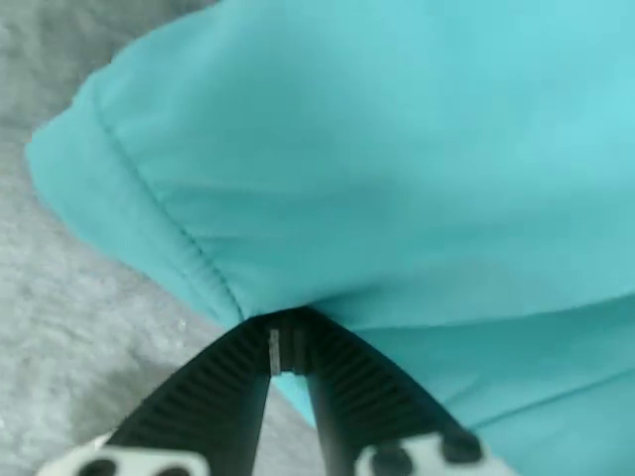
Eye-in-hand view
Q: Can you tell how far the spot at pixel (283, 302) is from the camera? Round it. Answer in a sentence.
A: From where the picture was taken, the spot at pixel (283, 302) is about 12 cm away.
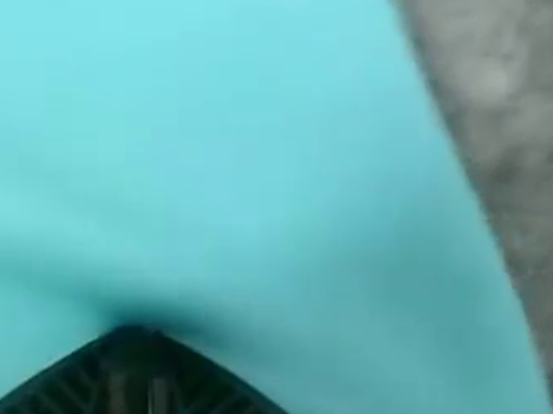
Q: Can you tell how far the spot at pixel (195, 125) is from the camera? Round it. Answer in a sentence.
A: From where the picture was taken, the spot at pixel (195, 125) is about 11 cm away.
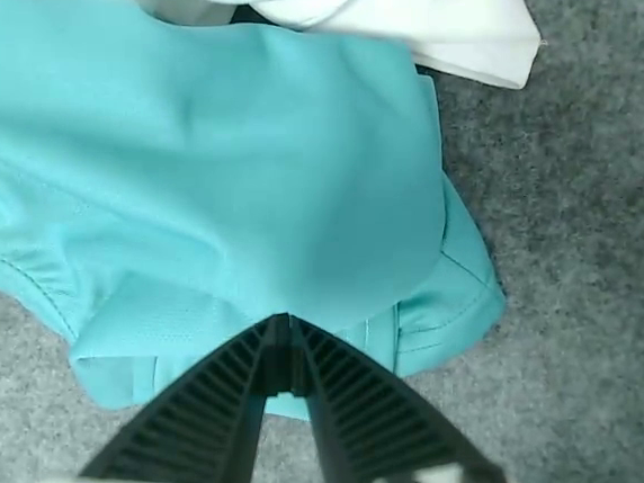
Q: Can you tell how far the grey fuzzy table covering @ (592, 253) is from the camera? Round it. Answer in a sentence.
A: From where the picture was taken, the grey fuzzy table covering @ (592, 253) is about 19 cm away.
